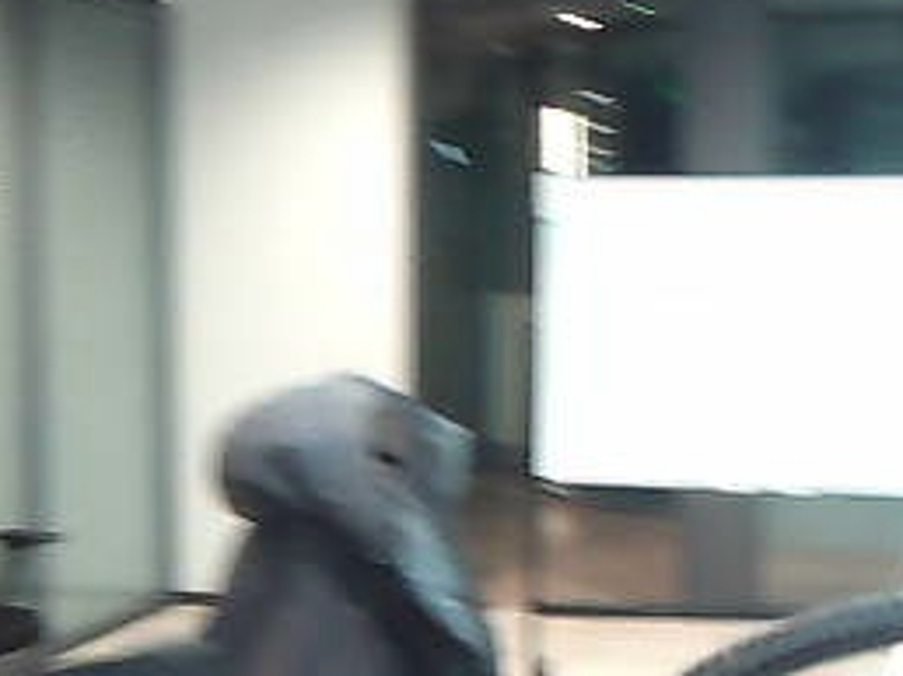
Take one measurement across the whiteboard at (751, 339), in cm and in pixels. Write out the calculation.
Physical span ≈ 57.0 cm
Opposite edges: (749, 493), (755, 178)
Apparent span = sqrt((755 - 749)^2 + (493 - 178)^2) = 315 px
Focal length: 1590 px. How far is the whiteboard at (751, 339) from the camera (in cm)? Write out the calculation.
Depth = focal length * physical span / apparent span = 1590 * 57.0 / 315 = 287.7 cm
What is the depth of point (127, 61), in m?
4.75
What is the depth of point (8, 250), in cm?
417.9
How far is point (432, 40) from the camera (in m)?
4.94
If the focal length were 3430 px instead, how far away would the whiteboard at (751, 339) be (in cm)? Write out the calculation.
Depth = focal length * physical span / apparent span = 3430 * 57.0 / 315 = 620.7 cm
